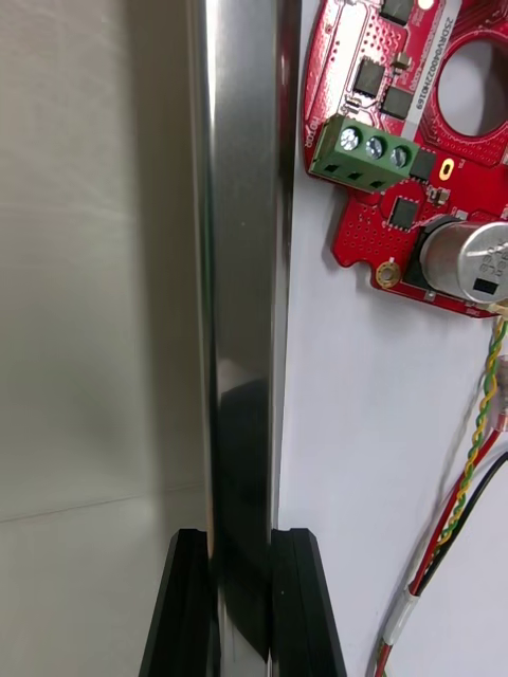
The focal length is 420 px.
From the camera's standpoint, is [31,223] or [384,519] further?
[384,519]

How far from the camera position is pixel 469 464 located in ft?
0.51

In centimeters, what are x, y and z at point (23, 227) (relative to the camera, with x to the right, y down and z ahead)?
(-4.9, -2.4, 9.1)

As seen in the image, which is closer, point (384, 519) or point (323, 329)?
point (323, 329)

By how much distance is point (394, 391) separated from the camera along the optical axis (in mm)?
137

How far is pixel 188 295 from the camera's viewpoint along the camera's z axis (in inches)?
4.25

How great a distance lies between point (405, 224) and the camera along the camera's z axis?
0.379 feet

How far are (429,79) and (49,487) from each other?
144mm

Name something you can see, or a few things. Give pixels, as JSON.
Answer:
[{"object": "round red circuit board", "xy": [413, 136]}, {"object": "black cable", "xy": [471, 504]}]

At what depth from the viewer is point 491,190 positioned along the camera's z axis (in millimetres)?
119

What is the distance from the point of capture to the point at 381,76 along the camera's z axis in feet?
0.33

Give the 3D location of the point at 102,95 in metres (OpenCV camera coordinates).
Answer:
(-0.030, -0.051, 0.087)

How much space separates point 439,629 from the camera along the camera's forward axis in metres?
0.19

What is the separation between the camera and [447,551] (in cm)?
16.7

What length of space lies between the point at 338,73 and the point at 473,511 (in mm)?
165

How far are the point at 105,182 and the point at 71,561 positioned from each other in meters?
0.11

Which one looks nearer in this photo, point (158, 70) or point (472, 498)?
point (158, 70)

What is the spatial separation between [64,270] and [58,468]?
0.05m
